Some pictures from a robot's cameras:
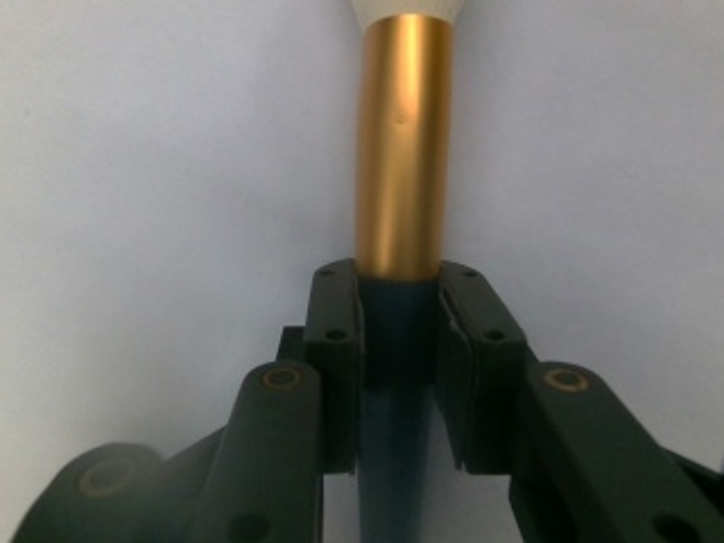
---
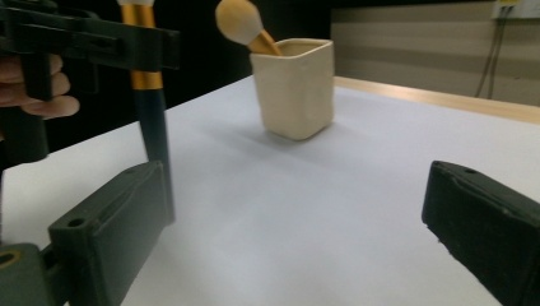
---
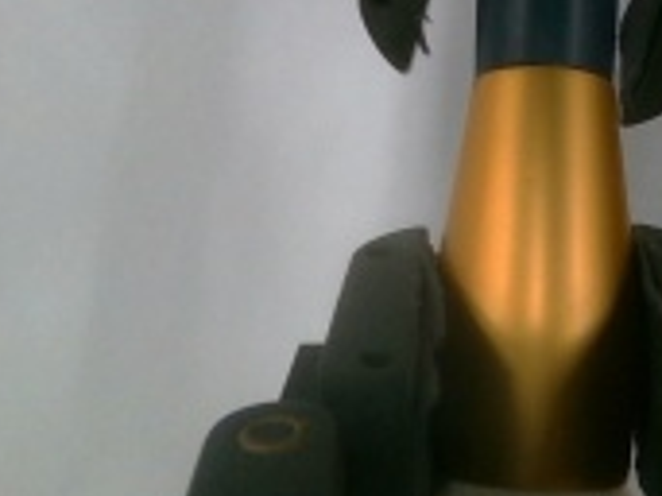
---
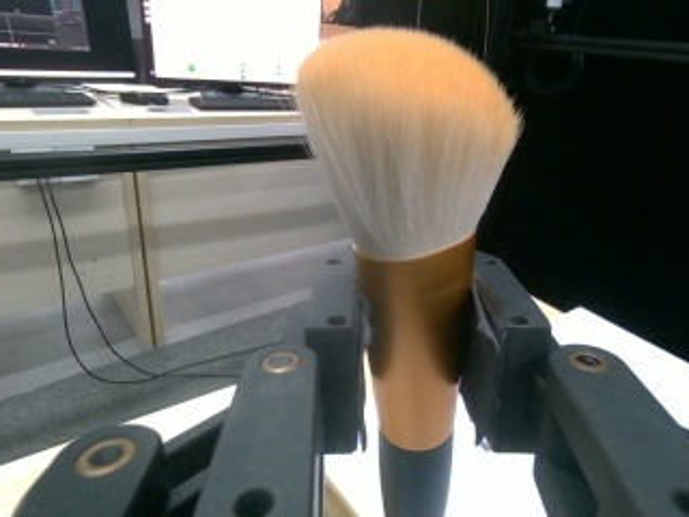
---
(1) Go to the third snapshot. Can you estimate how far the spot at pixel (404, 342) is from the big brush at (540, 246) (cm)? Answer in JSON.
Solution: {"estimate_cm": 1.6}
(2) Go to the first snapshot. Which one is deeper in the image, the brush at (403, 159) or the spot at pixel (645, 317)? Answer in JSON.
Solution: {"estimate": "spot at pixel (645, 317)"}
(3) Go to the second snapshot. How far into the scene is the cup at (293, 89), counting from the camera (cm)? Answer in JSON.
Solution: {"estimate_cm": 31.2}
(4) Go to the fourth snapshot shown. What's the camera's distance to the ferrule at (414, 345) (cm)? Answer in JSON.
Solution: {"estimate_cm": 9.0}
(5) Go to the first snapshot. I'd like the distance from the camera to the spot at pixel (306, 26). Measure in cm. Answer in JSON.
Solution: {"estimate_cm": 10.4}
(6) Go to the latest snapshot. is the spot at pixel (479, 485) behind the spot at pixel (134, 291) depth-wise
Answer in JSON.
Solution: {"estimate": false}
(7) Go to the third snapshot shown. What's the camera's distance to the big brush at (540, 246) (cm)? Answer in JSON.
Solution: {"estimate_cm": 7.7}
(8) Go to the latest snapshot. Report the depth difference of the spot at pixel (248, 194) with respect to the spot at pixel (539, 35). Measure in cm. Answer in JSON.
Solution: {"estimate_cm": 33.8}
